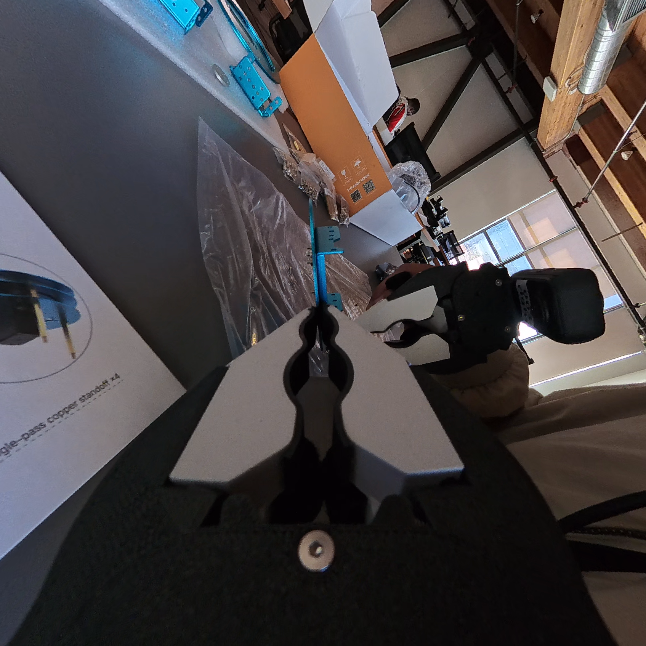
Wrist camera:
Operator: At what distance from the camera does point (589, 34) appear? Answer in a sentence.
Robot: The distance from the camera to point (589, 34) is 3.438 metres.
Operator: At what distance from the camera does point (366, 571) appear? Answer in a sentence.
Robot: The distance from the camera to point (366, 571) is 0.045 metres.
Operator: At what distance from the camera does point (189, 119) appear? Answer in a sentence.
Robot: The distance from the camera to point (189, 119) is 0.250 metres.
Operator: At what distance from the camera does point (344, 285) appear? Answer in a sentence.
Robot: The distance from the camera to point (344, 285) is 0.377 metres.
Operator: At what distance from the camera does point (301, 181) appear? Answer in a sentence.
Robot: The distance from the camera to point (301, 181) is 0.402 metres.
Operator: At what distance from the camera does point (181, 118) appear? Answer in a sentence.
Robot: The distance from the camera to point (181, 118) is 0.241 metres.
